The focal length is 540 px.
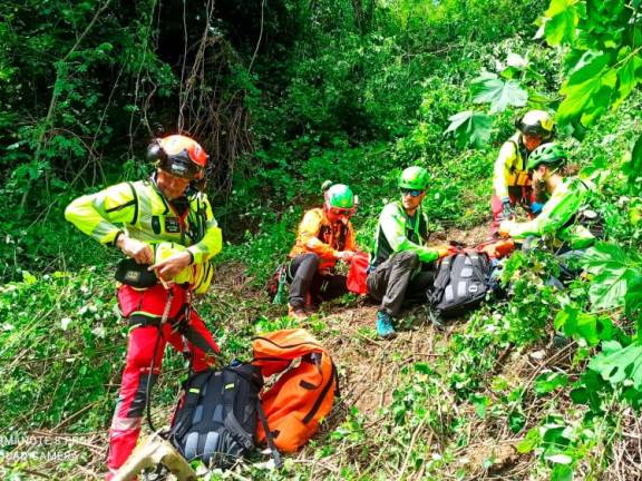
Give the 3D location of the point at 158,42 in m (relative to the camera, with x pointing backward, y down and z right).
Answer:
(-8.65, -3.08, -2.51)

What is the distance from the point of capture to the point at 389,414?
145 inches

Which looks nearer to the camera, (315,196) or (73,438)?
(73,438)

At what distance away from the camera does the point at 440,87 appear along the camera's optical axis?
31.6 ft

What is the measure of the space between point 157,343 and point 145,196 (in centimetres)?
98

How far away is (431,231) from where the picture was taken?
666 centimetres

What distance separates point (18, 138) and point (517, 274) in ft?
25.1

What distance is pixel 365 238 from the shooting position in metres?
6.88

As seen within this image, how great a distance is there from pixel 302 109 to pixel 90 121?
11.2 ft

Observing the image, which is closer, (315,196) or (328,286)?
(328,286)

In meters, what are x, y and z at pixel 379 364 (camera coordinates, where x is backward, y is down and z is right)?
(-4.52, 1.04, 0.49)

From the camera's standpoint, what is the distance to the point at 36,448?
13.4 ft

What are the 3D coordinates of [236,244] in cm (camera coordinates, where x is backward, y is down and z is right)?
(-825, 6, -125)

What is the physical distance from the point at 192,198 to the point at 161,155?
413 millimetres

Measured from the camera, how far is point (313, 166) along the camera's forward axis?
9.01 metres

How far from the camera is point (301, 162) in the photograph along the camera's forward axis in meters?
9.36

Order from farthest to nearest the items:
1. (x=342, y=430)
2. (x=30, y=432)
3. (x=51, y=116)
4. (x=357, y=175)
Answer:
(x=357, y=175)
(x=51, y=116)
(x=30, y=432)
(x=342, y=430)

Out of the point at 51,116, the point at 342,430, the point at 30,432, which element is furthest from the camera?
the point at 51,116

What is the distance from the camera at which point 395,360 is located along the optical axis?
4.44 metres

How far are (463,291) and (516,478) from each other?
1.99 meters

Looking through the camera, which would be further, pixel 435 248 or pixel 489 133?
pixel 435 248

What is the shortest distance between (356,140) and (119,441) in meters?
7.39

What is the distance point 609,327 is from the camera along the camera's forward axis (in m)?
1.50
